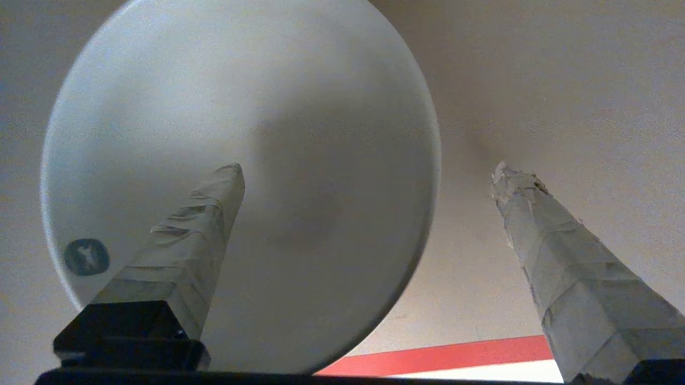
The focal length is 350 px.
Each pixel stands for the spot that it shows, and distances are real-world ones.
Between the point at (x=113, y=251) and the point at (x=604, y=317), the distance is 13.2 cm.
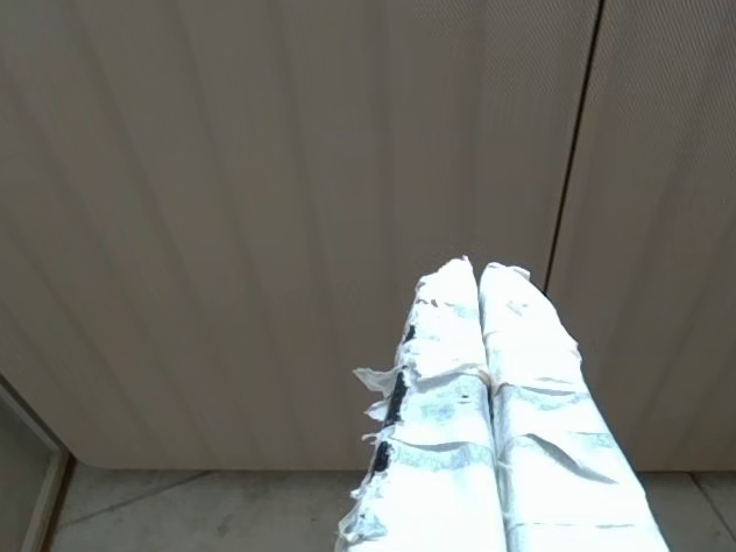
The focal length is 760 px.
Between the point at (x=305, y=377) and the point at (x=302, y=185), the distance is 21.5 cm.
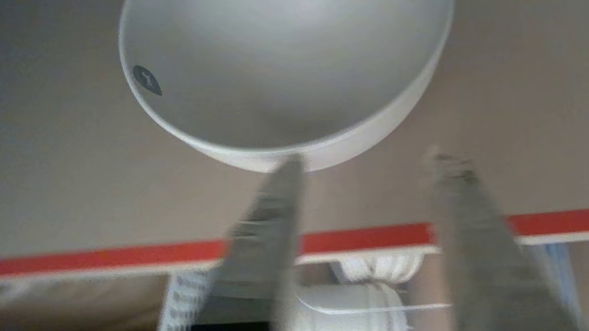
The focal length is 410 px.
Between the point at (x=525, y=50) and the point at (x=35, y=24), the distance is 28.4 cm.
